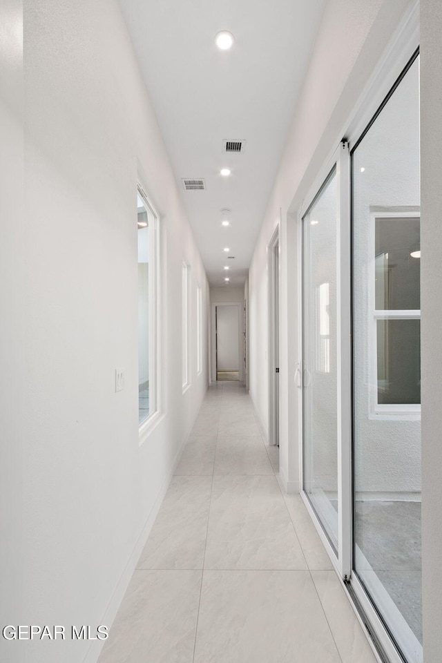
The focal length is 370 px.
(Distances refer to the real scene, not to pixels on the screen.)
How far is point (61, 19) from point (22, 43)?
1.26ft

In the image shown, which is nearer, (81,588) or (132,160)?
(81,588)

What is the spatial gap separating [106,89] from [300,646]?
2.50 m

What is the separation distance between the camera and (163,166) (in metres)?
3.12

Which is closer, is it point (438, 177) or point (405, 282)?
point (438, 177)

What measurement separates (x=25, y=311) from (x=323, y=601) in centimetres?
184

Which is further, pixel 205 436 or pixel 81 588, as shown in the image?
pixel 205 436

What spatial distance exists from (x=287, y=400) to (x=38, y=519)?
229 centimetres

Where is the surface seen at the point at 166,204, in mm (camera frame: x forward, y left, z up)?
(3295, 485, 1125)

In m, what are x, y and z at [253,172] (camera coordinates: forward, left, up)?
(3.65, -0.31, 1.56)

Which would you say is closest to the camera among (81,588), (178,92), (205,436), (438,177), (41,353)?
(438,177)

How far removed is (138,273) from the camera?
8.24 ft

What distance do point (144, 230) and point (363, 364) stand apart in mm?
1978

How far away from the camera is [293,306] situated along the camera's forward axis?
10.1 ft

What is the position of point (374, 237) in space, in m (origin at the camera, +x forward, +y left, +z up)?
(1.60, -0.66, 0.41)

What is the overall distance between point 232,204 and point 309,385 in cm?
266

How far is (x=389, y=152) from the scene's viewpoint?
4.80 ft

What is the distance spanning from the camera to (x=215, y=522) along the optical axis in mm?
2557

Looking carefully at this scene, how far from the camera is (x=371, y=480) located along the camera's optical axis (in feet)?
5.39

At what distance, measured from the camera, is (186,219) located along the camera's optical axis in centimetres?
481

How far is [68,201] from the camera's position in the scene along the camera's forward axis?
1.25 metres

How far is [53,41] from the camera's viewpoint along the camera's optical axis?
1164 millimetres

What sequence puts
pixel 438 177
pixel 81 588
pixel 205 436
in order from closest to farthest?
1. pixel 438 177
2. pixel 81 588
3. pixel 205 436
